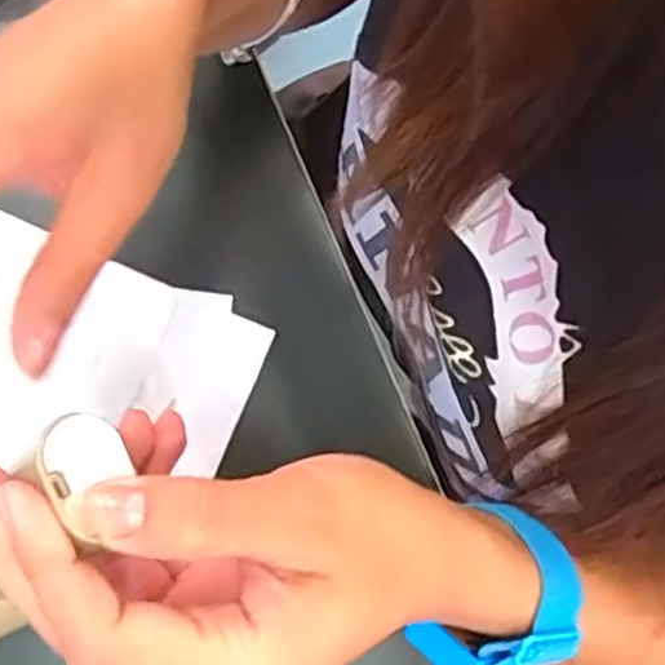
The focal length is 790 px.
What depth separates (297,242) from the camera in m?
0.413

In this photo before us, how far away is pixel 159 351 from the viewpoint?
0.347 meters

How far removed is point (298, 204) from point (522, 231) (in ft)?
0.506

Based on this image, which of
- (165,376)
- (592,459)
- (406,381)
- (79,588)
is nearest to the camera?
(79,588)

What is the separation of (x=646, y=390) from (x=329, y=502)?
0.106m

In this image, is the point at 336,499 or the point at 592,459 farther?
the point at 592,459

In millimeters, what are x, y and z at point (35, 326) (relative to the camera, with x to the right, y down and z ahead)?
(-82, -2, 213)

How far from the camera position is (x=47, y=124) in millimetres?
193

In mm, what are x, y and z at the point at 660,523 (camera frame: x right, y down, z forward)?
(96, 56, 247)

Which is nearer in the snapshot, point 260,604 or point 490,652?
point 260,604

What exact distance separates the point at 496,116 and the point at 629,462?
4.49 inches

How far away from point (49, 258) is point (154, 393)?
5.64 inches

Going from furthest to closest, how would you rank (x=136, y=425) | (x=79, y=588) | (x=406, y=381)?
1. (x=406, y=381)
2. (x=136, y=425)
3. (x=79, y=588)

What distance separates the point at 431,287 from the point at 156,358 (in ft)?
0.414

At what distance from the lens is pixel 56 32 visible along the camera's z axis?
0.665ft

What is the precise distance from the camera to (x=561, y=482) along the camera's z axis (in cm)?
27.2

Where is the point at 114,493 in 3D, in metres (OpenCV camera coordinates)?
(-0.053, 0.039, 0.188)

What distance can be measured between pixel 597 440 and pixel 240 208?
210 millimetres

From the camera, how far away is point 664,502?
245mm

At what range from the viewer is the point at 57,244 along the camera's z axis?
20.7cm

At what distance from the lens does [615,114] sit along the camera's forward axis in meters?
0.225

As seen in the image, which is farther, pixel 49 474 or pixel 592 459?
pixel 592 459

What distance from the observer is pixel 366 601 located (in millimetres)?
205
